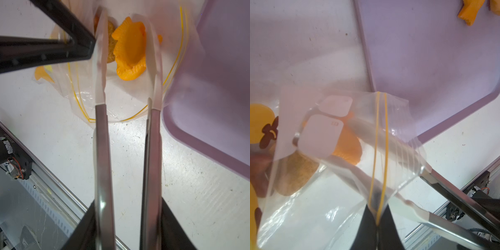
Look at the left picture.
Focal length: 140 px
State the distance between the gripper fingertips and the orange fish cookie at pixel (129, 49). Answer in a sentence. I'd put it at 140 mm.
